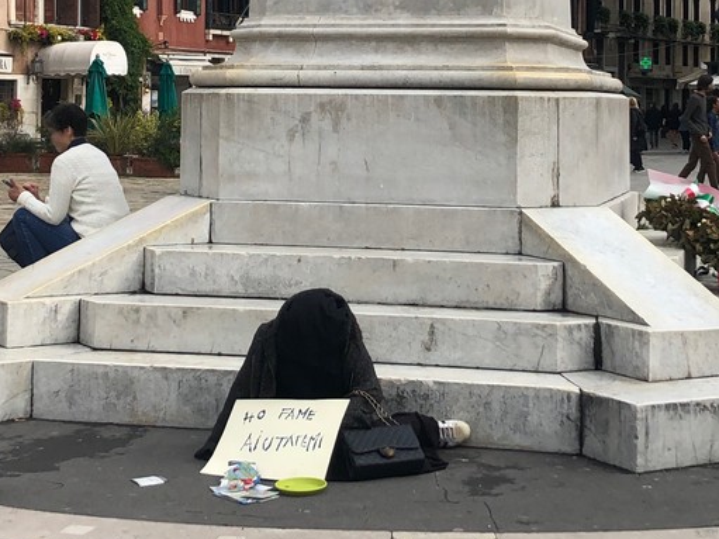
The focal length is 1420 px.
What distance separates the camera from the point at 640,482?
198 inches

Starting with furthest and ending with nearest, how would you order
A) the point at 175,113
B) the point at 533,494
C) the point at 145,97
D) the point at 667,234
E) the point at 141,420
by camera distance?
the point at 145,97 → the point at 175,113 → the point at 667,234 → the point at 141,420 → the point at 533,494

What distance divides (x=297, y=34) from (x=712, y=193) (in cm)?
277

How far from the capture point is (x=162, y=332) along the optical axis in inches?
241

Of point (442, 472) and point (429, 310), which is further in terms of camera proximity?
point (429, 310)

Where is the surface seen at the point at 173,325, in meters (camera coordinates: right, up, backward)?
(-0.80, -0.24, -6.10)

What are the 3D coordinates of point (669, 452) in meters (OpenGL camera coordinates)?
(1.13, -0.67, -5.17)

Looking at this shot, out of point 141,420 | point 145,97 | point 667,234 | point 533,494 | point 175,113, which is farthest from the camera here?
point 145,97

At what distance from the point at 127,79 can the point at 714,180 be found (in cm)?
1956

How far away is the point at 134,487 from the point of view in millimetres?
4947

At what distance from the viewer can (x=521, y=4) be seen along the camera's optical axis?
6921mm

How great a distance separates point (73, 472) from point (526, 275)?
2.11 metres

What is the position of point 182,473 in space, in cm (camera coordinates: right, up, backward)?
(-64, -74, -514)

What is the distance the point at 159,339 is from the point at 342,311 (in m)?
1.10

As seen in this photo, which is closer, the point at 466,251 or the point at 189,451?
the point at 189,451

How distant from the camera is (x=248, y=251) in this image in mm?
6531

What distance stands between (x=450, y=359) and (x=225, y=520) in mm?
1557

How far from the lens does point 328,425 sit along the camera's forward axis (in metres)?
5.14

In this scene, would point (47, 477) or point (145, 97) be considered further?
point (145, 97)

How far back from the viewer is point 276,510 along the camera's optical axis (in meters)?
4.68

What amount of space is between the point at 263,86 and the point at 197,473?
95.2 inches

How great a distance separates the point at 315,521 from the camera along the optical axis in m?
4.56

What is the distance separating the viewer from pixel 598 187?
7126 mm
